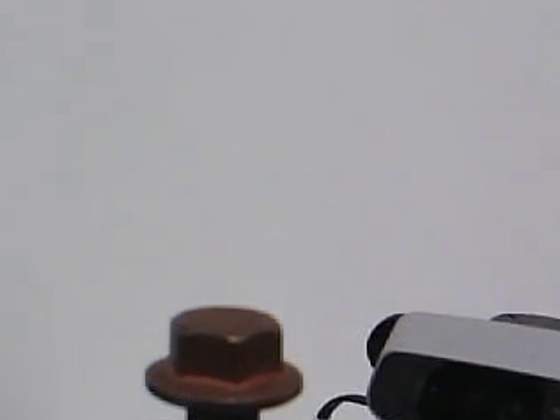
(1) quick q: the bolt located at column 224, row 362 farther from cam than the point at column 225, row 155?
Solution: No.
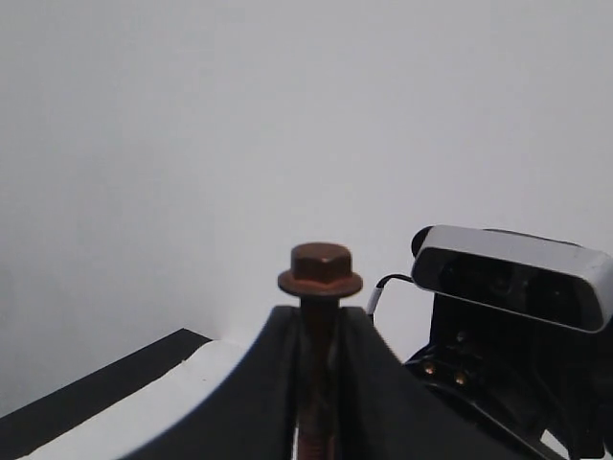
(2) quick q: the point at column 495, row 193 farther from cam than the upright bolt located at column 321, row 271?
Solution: Yes.
